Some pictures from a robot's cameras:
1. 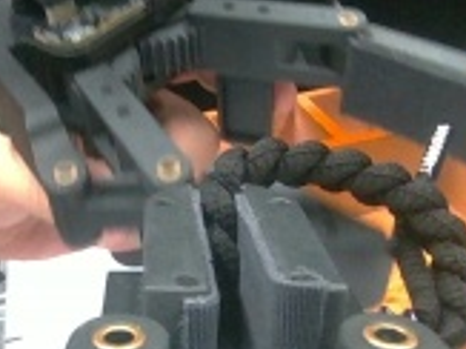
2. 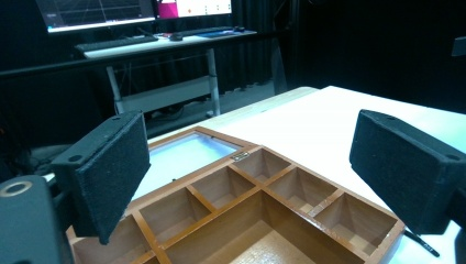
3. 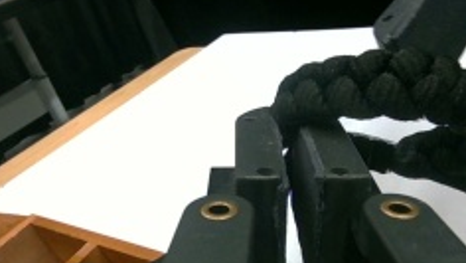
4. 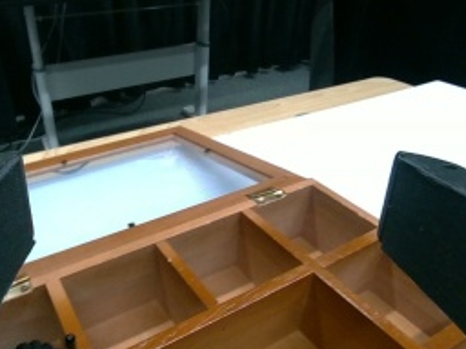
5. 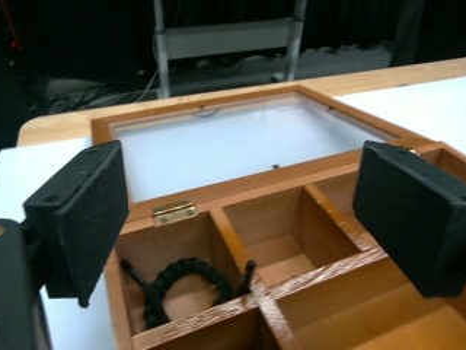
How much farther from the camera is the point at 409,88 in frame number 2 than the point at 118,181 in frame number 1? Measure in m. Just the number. 0.919
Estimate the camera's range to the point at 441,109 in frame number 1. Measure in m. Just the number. 0.162
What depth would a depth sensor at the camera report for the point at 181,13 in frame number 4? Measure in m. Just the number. 2.195
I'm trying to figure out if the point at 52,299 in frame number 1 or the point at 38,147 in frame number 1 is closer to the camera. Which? point at 38,147 in frame number 1
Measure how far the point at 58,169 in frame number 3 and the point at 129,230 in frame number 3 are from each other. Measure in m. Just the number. 0.159
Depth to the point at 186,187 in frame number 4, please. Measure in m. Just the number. 0.339
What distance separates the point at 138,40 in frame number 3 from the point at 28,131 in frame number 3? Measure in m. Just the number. 0.882
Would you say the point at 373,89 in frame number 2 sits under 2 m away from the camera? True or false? true
